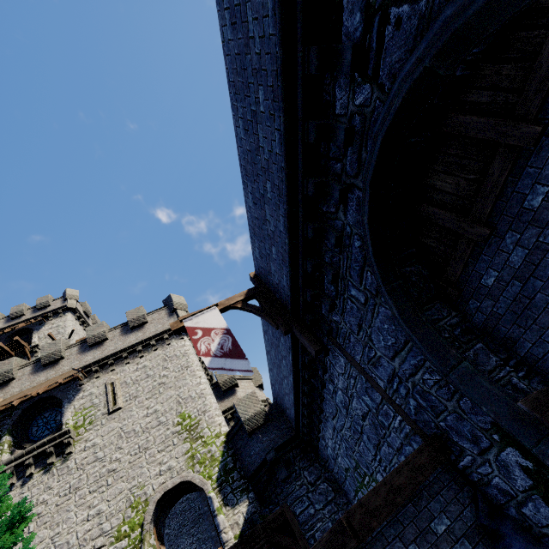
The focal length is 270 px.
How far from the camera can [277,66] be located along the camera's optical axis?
4.70 meters

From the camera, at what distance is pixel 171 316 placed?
22609mm

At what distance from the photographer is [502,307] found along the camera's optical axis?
440 centimetres

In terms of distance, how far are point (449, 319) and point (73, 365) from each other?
23.6m

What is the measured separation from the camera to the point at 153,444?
15.7 meters

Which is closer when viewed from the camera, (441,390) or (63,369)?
(441,390)

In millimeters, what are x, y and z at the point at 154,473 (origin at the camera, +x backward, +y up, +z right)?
(-14609, -10569, -6369)

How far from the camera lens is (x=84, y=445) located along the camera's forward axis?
52.1 ft

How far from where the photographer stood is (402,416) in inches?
245

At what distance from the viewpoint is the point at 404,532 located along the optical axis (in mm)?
4746

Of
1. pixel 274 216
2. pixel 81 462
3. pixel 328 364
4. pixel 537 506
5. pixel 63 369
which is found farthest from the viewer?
pixel 63 369

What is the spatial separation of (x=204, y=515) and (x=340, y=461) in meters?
14.2

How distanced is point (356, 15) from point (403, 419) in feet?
24.4

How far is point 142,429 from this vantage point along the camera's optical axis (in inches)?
644

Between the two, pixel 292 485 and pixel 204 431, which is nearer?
pixel 292 485

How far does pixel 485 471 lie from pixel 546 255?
3806 millimetres

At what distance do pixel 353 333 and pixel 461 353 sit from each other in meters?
2.51

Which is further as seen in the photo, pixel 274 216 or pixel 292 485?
pixel 292 485

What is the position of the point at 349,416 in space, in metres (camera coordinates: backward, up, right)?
(-8.80, -4.55, 2.41)

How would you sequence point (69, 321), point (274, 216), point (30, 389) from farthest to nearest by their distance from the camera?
1. point (69, 321)
2. point (30, 389)
3. point (274, 216)

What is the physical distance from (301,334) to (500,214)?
5.35 m

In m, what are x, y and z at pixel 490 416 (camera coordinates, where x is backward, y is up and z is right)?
(-3.94, -2.04, 3.10)

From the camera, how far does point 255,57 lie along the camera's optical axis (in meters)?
5.16
